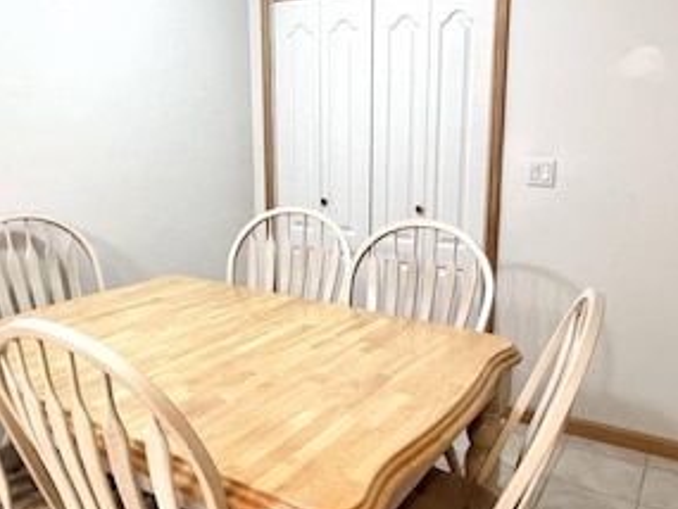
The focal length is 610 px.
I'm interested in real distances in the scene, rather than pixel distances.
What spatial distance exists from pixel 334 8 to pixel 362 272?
1.25 meters

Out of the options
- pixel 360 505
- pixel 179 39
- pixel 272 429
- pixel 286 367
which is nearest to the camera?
pixel 360 505

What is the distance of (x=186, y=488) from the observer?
1.01m

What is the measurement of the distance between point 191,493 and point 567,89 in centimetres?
202

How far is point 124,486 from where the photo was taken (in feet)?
3.04

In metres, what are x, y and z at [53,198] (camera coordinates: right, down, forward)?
(-1.07, -0.21, 2.28)

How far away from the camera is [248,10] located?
3.06 metres

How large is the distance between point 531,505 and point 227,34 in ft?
8.46

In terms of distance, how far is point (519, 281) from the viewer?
8.39 feet

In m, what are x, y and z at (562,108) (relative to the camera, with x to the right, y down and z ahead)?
(0.87, -0.57, 2.36)

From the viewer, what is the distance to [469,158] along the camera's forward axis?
102 inches

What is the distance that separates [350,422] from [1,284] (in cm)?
149

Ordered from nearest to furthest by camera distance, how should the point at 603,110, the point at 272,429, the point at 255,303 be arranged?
1. the point at 272,429
2. the point at 255,303
3. the point at 603,110

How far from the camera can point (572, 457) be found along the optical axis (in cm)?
236

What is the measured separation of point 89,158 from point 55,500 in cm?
152

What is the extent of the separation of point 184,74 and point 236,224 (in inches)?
31.3

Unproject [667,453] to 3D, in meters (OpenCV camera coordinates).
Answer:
(1.27, 0.77, 2.35)

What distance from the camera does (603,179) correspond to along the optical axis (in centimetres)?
233

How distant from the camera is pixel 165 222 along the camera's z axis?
9.08ft

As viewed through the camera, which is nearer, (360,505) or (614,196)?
(360,505)

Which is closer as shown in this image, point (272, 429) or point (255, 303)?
point (272, 429)

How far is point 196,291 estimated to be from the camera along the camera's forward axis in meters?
2.08

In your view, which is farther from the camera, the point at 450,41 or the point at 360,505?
the point at 450,41
